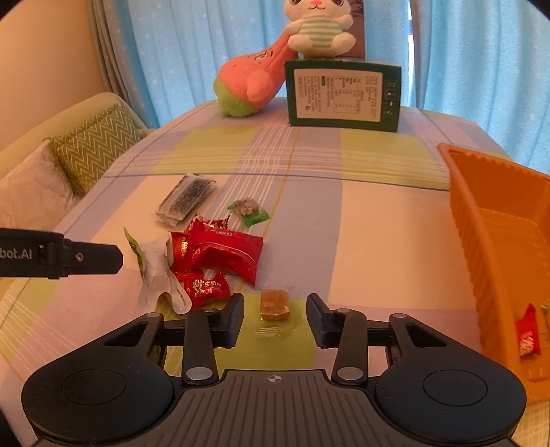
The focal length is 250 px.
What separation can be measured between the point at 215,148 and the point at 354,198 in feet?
0.827

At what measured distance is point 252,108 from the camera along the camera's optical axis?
0.487 m

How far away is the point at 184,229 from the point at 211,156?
16.5 centimetres

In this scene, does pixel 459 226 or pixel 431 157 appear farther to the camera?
pixel 431 157

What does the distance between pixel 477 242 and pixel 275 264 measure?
0.558 feet

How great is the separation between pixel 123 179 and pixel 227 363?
0.362m

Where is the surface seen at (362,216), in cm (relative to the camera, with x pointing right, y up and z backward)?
(9.2, 2.2, -25.5)

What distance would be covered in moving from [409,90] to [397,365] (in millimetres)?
722

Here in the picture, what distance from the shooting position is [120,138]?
3.054 ft

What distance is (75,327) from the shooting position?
18.4 cm

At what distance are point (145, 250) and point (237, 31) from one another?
0.813 metres

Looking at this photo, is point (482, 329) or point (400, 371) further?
point (482, 329)

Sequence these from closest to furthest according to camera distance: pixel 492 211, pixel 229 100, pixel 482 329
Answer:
pixel 482 329 → pixel 492 211 → pixel 229 100

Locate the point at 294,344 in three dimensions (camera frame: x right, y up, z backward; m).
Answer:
(0.014, -0.073, -0.169)

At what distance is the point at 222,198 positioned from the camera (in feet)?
0.985

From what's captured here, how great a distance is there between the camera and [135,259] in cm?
24.2

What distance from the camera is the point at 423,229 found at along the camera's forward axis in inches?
9.15

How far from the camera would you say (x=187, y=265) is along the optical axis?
0.675 feet

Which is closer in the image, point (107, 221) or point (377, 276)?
point (377, 276)

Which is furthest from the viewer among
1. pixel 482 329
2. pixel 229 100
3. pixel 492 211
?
pixel 229 100

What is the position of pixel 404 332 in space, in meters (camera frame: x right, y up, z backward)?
(0.044, -0.031, -0.074)

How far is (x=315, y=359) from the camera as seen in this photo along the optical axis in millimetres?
159

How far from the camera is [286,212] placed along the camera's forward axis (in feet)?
0.887
